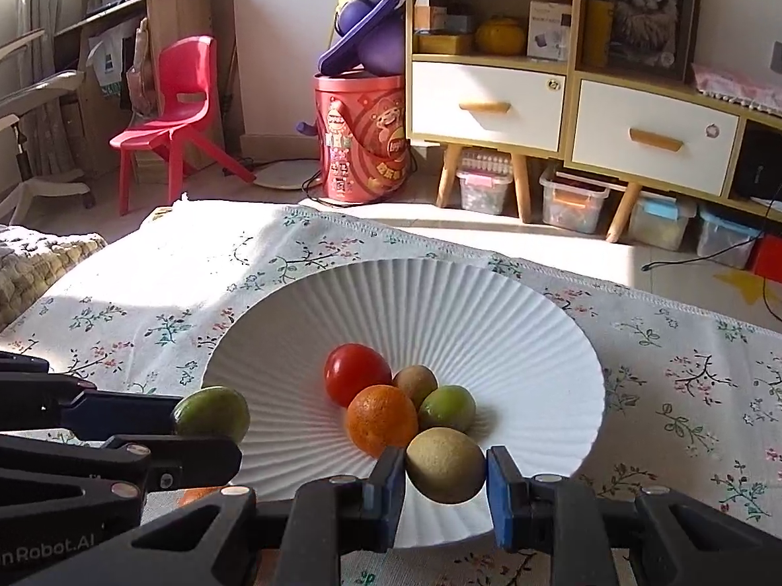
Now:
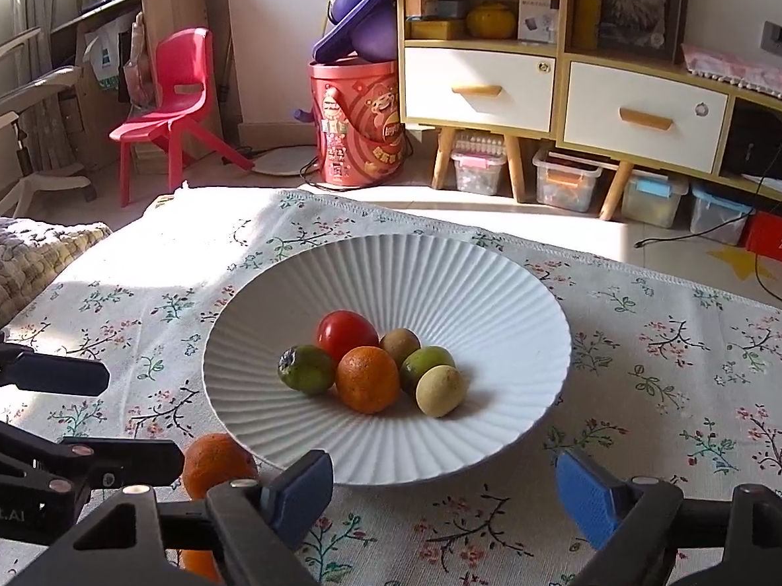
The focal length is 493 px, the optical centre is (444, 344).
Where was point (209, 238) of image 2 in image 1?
[208, 254]
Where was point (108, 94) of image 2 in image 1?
[110, 100]
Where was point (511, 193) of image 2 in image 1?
[517, 213]
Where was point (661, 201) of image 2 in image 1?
[668, 223]
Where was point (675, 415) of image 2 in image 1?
[706, 457]
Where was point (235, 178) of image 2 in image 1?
[236, 190]
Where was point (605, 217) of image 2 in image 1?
[612, 239]
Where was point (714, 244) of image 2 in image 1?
[720, 268]
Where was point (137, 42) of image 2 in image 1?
[140, 48]
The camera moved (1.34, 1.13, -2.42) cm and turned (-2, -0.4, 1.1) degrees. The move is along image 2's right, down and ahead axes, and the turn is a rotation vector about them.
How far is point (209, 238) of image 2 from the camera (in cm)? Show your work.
Match in image 1: (208, 254)
Lens distortion: too large to triangulate
Depth: about 42.5 cm
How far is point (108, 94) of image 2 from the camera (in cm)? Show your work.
Match in image 1: (110, 100)
Lens distortion: too large to triangulate
Depth: about 146.5 cm
